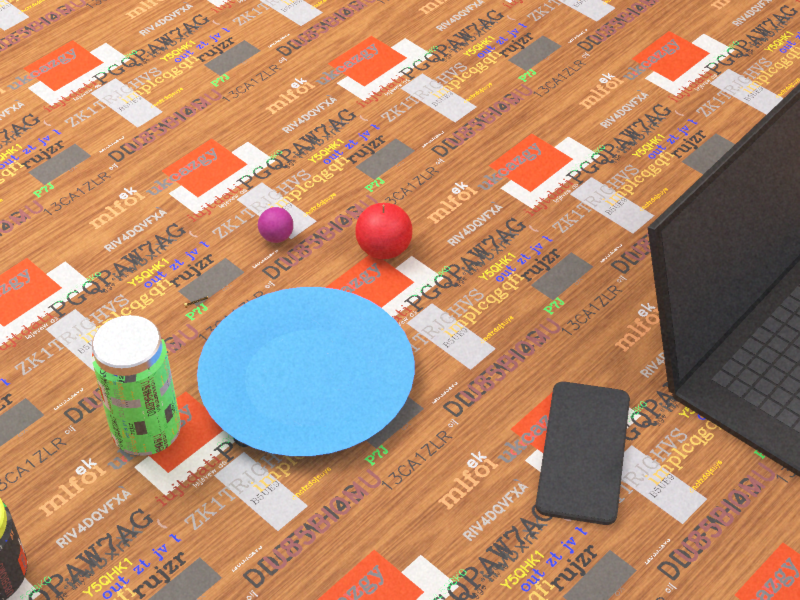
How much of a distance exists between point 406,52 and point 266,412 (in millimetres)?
590

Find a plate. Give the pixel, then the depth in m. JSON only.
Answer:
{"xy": [305, 371], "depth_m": 1.498}

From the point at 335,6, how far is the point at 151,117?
0.307 meters

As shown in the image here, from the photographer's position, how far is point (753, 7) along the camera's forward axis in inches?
74.90

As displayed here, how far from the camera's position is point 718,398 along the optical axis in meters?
1.461

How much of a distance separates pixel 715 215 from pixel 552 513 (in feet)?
1.082

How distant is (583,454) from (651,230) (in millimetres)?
234

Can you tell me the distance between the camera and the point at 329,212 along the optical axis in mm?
1656

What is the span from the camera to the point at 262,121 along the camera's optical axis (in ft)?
5.775

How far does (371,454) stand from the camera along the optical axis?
143.3 cm

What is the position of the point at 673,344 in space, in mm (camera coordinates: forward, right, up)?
(1433, 269, -44)

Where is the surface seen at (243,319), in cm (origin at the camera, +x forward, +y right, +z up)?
(152.9, -16.4, -2.0)

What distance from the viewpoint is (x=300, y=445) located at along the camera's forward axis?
1422 millimetres

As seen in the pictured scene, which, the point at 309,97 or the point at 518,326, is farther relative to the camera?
the point at 309,97

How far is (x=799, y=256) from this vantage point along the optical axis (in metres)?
1.583

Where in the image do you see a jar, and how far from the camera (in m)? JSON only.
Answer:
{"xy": [136, 385], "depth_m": 1.346}

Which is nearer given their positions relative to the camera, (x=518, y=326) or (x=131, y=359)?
(x=131, y=359)

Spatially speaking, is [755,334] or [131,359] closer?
[131,359]

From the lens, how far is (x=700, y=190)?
1.382 metres
